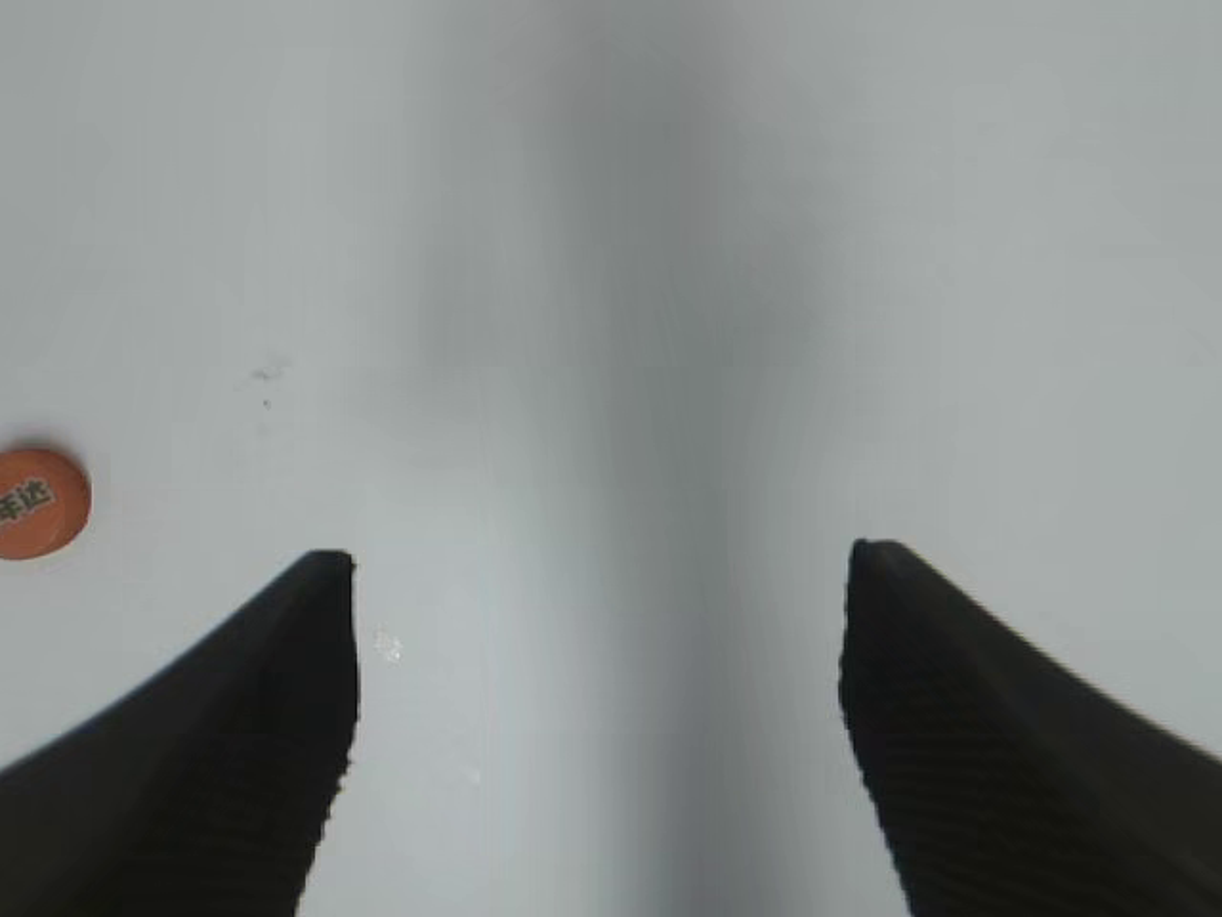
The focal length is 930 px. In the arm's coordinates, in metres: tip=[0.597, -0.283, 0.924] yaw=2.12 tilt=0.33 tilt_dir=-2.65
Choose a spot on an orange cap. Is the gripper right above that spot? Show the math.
Orange cap: at (44, 488)
Going straight down, the gripper lands at: (588, 461)
Error right in the image ≈ -0.143 m
Error up in the image ≈ -0.004 m
Image right, in the arm's axes = (cos(yaw), sin(yaw)) = (cos(2.12), sin(2.12)) = (-0.522, 0.853)
Image up, in the arm's axes = (-sin(yaw), cos(yaw)) = (-0.853, -0.522)
Move = error right · image right + error up · image up = -0.143 · (-0.522, 0.853) + (-0.004) · (-0.853, -0.522) = (0.078, -0.120) m
New position = tip + move = (0.597, -0.283) + (0.078, -0.120) = (0.675, -0.403) m
Length of the move = √(0.078² + (-0.120)²) = 0.143 m
Lined up (within 0.02 m)? 0.143 ≥ 0.02, so no
